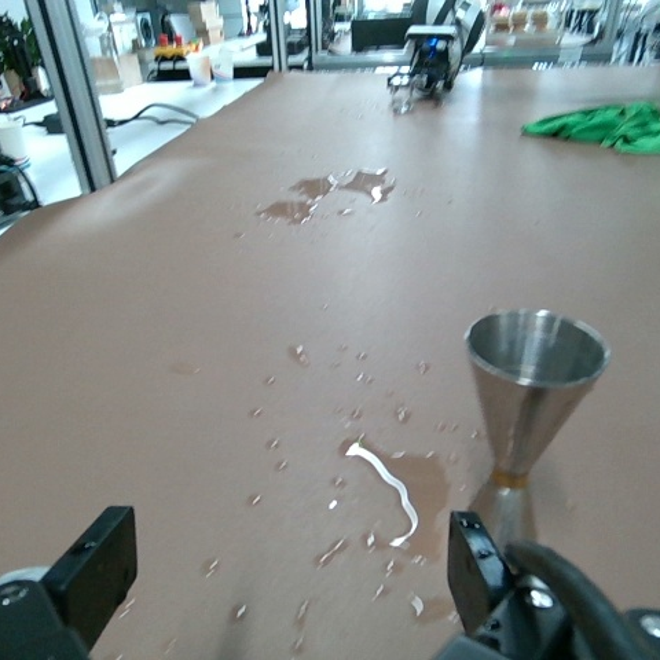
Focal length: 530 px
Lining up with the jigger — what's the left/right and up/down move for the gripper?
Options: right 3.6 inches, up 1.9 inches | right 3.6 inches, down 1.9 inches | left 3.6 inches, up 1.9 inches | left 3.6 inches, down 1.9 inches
right 3.6 inches, up 1.9 inches
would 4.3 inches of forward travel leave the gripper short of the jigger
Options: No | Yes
No
